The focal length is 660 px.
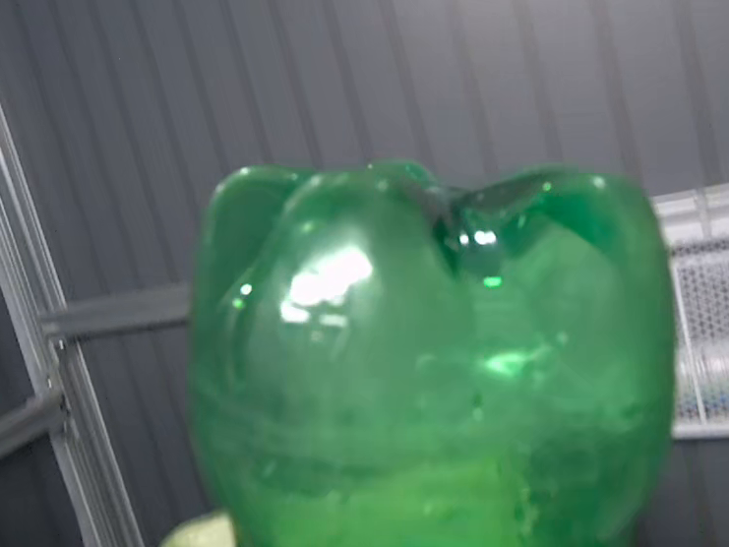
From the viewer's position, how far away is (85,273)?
83.2 cm

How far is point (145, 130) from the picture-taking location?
72.1cm

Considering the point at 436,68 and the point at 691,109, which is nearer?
the point at 691,109

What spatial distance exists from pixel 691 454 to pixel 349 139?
389 mm

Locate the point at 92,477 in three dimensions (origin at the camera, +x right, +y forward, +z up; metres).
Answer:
(-0.333, 0.898, -0.235)

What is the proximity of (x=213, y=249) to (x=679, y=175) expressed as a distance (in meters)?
0.47

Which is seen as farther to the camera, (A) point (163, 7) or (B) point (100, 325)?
(B) point (100, 325)

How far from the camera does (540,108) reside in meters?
0.51

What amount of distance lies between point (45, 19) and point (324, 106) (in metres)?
0.36

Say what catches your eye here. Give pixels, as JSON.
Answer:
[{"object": "upturned green bottle", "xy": [435, 403]}]

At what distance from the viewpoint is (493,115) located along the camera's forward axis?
53.1cm

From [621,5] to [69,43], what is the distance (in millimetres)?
579

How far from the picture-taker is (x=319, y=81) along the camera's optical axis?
1.969 ft

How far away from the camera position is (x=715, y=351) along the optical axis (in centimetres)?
38.7

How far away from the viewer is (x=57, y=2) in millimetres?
727

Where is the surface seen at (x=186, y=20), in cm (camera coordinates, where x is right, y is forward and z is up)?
(-17.1, 65.2, 23.4)

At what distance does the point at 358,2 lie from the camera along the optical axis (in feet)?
1.83

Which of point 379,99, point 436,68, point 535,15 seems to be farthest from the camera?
point 379,99
